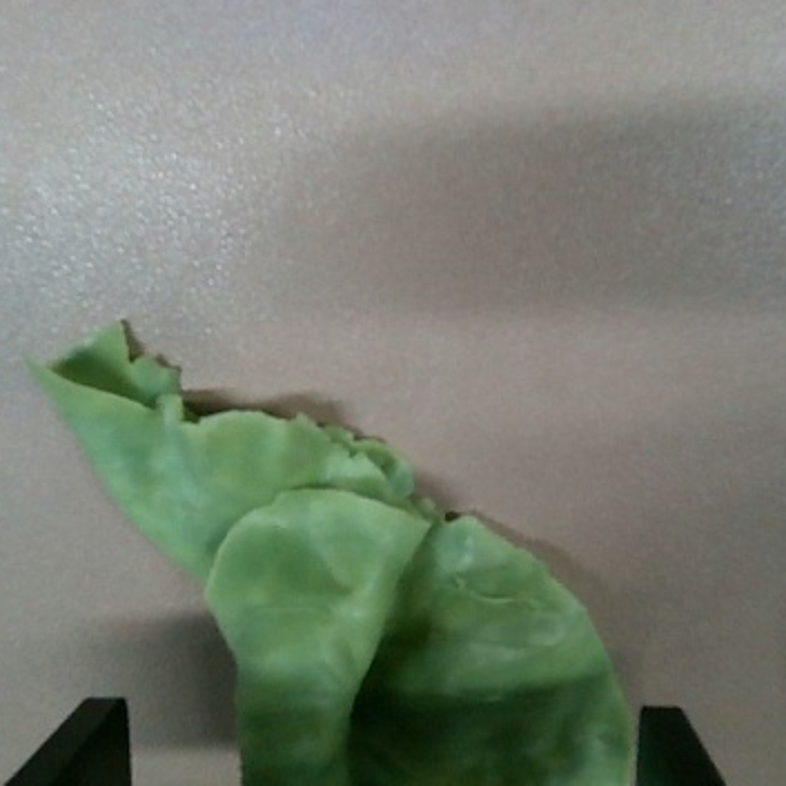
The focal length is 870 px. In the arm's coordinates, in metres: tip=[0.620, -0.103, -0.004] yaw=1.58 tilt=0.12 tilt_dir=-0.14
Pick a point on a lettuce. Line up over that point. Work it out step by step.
Lettuce: at (388, 724)
Spot straight below the gripper: (384, 747)
Offset right in the image ≈ 0.002 m
Offset up in the image ≈ 0.011 m
Image right, in the arm's axes = (cos(yaw), sin(yaw)) = (cos(1.58), sin(1.58)) = (-0.009, 1.000)
Image up, in the arm's axes = (-sin(yaw), cos(yaw)) = (-1.000, -0.009)
Move = offset right × image right + offset up × image up = 0.002 × (-0.009, 1.000) + 0.011 × (-1.000, -0.009) = (-0.011, 0.002) m
Target = tip + move = (0.620, -0.103) + (-0.011, 0.002) = (0.609, -0.101) m
Length of the move = √((-0.011)² + 0.002²) = 0.011 m
Lined up to begin with (within 0.02 m)? 0.011 < 0.02, so yes
